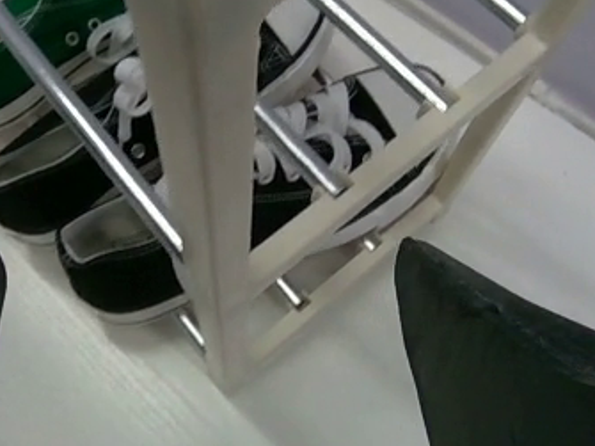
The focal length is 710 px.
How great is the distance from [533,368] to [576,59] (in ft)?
1.470

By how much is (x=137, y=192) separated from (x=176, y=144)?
0.383 ft

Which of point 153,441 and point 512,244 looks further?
point 512,244

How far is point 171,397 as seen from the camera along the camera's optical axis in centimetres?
40.9

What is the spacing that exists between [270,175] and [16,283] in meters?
0.186

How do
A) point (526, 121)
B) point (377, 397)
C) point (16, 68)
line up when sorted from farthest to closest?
point (526, 121) → point (377, 397) → point (16, 68)

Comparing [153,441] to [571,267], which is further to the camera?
[571,267]

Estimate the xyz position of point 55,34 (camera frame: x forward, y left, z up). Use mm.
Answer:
(398, 143, 112)

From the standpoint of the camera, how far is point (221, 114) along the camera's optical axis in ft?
0.410

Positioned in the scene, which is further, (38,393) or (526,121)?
(526,121)

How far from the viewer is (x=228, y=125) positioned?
0.429 ft

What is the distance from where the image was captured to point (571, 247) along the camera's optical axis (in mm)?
463

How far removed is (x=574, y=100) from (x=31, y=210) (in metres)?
0.371

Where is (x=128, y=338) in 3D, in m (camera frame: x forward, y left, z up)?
(0.419, 0.102, -0.069)

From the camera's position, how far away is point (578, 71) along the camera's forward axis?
0.491m

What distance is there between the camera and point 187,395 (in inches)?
16.13

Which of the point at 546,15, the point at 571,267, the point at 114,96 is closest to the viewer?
the point at 546,15

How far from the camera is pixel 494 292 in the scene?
0.114 m

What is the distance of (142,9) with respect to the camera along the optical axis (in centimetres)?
9.8

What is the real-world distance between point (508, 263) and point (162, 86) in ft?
1.231

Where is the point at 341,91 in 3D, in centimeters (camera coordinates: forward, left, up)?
(37.7, -2.3, 7.1)

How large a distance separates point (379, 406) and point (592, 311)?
14.4 cm

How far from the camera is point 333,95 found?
372 millimetres
